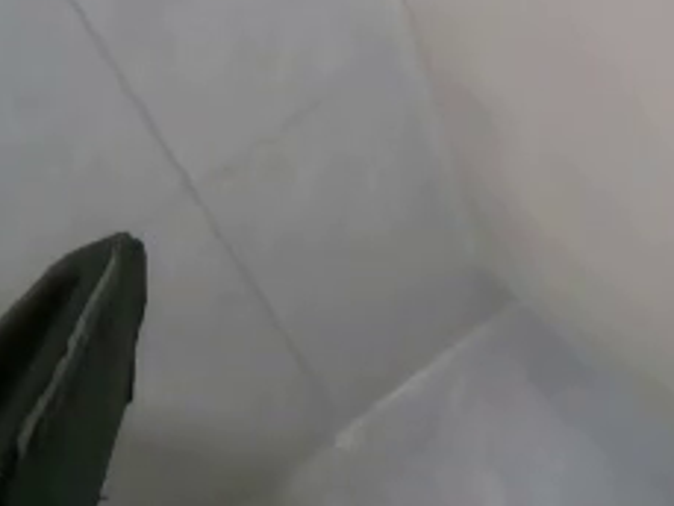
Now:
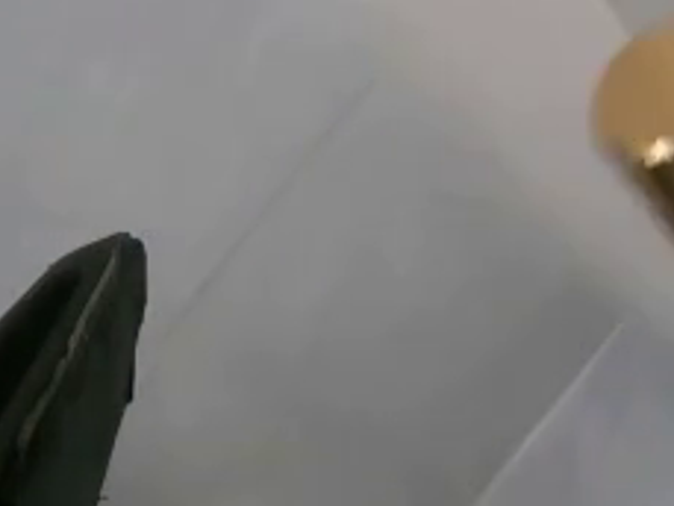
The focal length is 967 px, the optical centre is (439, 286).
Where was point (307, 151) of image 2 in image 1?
[338, 86]
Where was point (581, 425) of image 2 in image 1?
[453, 382]
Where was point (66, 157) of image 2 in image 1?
[180, 26]
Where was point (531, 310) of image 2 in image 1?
[444, 275]
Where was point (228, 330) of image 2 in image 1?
[224, 210]
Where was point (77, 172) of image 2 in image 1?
[183, 41]
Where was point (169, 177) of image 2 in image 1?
[241, 70]
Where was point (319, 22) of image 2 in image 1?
out of view
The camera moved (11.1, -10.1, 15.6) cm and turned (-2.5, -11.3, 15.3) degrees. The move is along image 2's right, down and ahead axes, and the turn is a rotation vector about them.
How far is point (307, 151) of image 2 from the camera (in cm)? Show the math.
Same point in image 1: (338, 86)
Lens distortion: small
With the camera's turn undone = (338, 86) rotated by (2.5, 11.3, -15.3) degrees = (472, 52)
Disparity in x = 472 − 307 = 165 px
Pixels from centre = 472 − 439 = 33 px
Depth = (focal length × move right − pixels from centre × move ahead) / disparity = (967 × 11.1 − 33 × 15.6) / 165 = (10733.7 − 514.8) / 165 = 10218.9 / 165 = 61.9 cm
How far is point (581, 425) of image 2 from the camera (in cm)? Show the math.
Same point in image 1: (453, 382)
Lens distortion: small
With the camera's turn undone = (453, 382) rotated by (2.5, 11.3, -15.3) degrees = (664, 309)
Disparity in y = 309 − 425 = -116 px
Pixels from centre = 309 − 286 = 23 px
Depth = (focal length × move down − pixels from centre × move ahead) / disparity = (967 × (-10.1) − 23 × 15.6) / (-116) = (-9766.7 − 358.8) / (-116) = -10125.5 / (-116) = 87.3 cm
